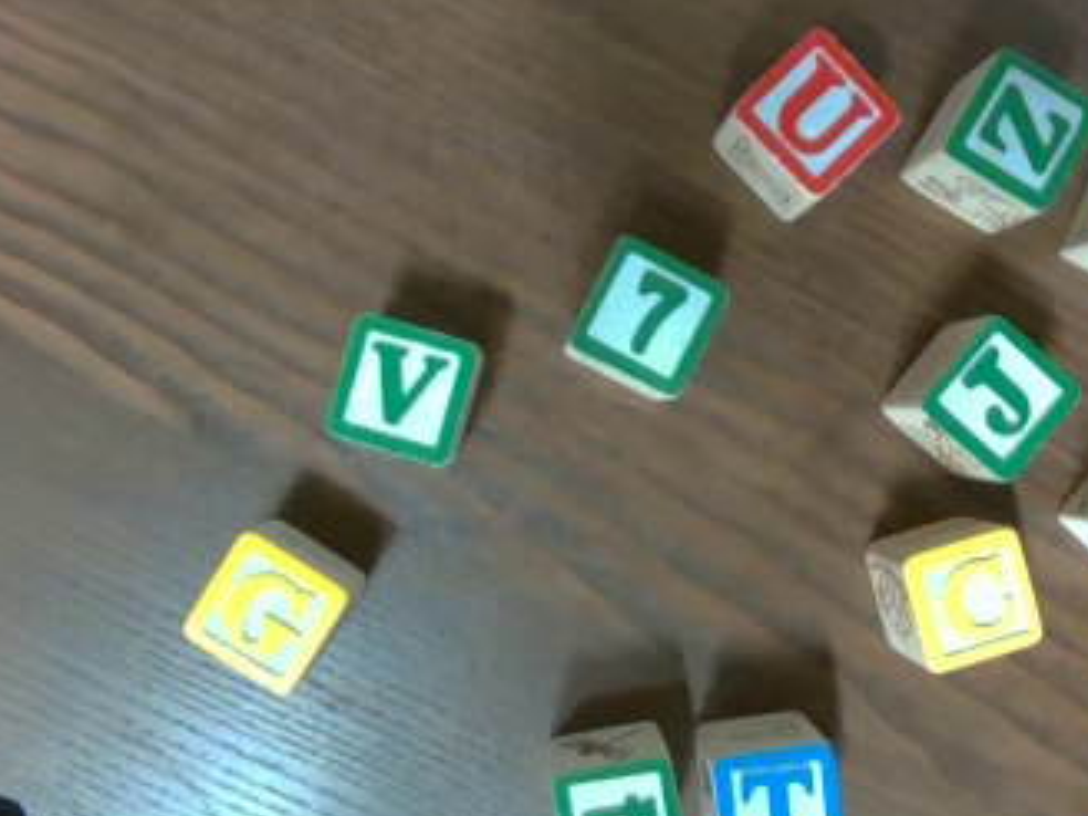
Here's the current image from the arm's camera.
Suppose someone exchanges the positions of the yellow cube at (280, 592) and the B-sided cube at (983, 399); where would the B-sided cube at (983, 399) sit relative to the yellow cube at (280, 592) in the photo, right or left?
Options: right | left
left
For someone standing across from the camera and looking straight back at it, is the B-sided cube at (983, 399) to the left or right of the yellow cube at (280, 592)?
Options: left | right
left
